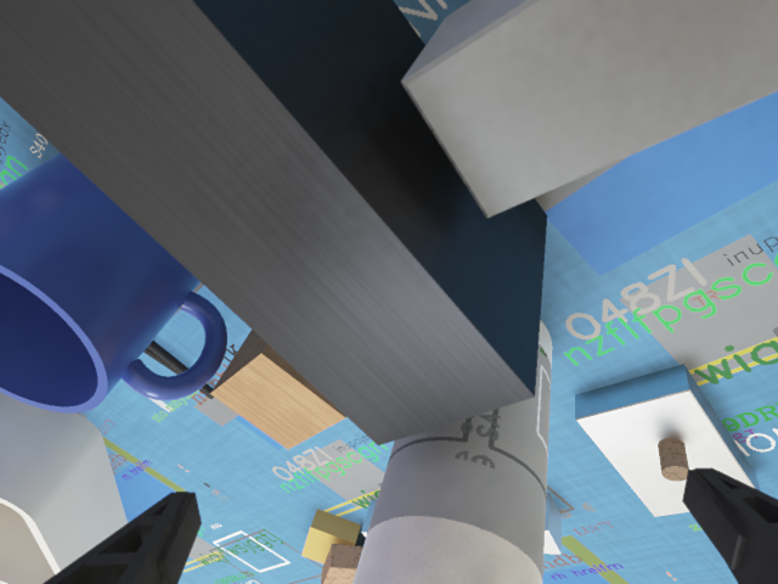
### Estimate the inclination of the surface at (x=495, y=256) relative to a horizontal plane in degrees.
90

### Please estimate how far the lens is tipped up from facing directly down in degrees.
42

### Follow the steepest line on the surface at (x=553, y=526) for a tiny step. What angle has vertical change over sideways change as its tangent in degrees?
89

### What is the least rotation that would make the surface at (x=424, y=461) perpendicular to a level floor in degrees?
0

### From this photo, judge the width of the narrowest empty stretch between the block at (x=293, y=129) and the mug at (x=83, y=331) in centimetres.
6.9

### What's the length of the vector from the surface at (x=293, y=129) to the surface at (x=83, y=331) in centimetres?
12.6

